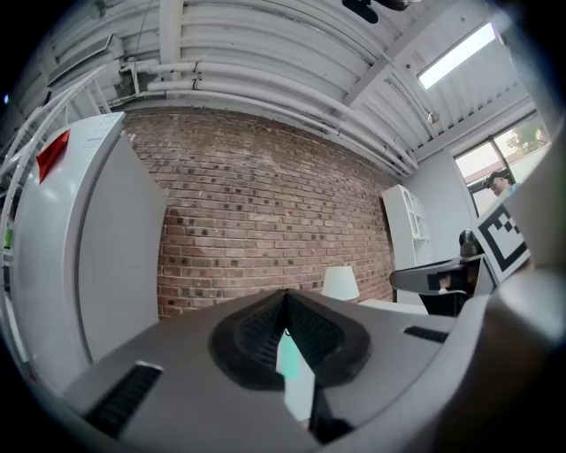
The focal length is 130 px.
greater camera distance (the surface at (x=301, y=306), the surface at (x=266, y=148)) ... the surface at (x=266, y=148)
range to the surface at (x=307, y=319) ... 7.9 cm
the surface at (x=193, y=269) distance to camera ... 63.9 cm
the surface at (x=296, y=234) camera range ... 93.9 cm
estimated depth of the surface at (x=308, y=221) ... 100.4 cm
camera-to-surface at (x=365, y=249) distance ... 119.3 cm
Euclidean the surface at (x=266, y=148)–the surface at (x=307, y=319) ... 121.0 cm
